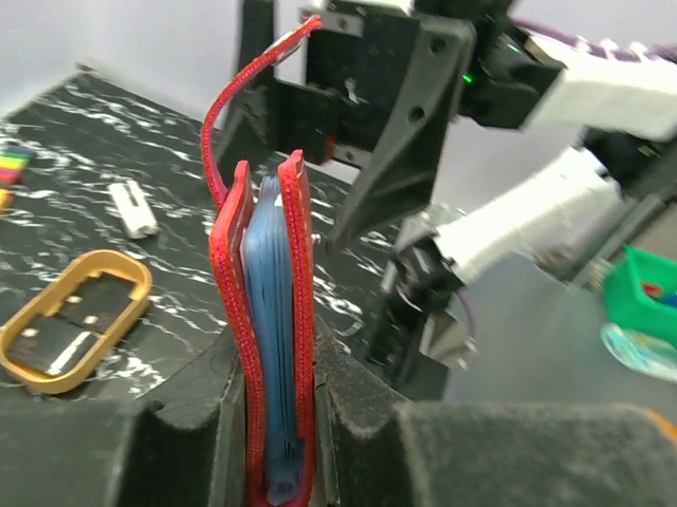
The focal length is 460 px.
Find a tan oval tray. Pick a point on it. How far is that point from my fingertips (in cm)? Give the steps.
Where the fingertips would meet: at (280, 312), depth ~ 14.9 cm
Tan oval tray: at (101, 261), depth ~ 61.5 cm
Forward = object depth - fingertip depth = 61.5 - 14.9 = 46.6 cm
Right of the fingertips ~ -25.0 cm
Down from the fingertips ~ -1.3 cm
Distance = sqrt(forward**2 + right**2 + down**2) = sqrt(46.6**2 + (-25.0)**2 + (-1.3)**2) = 52.9 cm
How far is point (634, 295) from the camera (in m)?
0.719
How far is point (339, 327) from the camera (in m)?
0.652
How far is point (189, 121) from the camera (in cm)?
88.7
